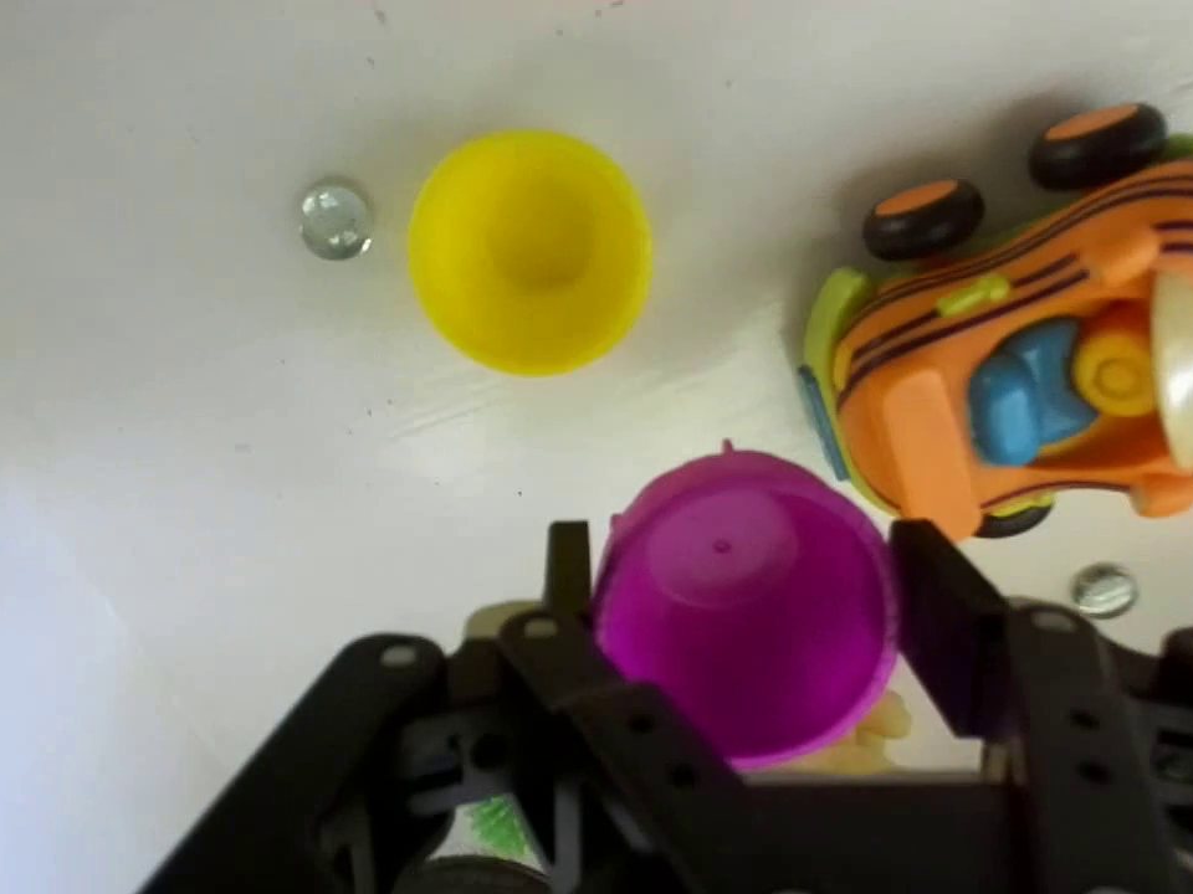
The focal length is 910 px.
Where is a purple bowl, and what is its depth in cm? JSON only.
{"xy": [748, 622], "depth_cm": 20.1}
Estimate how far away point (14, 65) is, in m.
0.240
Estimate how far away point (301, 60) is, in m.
0.239
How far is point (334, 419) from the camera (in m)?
0.283
